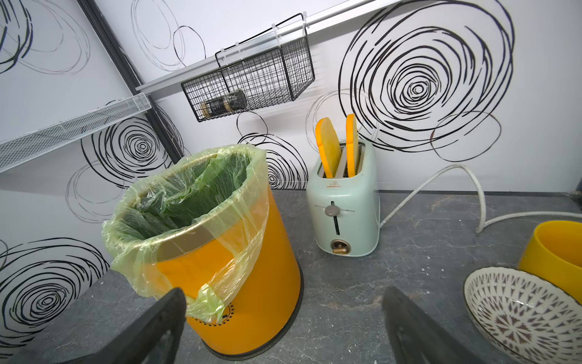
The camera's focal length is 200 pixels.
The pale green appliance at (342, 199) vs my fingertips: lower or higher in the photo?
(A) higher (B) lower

A

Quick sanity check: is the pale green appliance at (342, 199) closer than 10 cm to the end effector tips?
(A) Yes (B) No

B

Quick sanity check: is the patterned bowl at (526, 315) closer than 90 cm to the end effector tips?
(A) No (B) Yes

B

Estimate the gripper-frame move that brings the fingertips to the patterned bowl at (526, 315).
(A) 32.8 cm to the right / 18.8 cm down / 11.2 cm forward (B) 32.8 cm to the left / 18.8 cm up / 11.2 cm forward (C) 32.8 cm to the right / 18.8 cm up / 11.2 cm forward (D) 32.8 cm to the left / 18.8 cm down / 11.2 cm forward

A

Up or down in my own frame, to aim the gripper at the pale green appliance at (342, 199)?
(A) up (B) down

B

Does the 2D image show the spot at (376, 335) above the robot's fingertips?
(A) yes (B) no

B

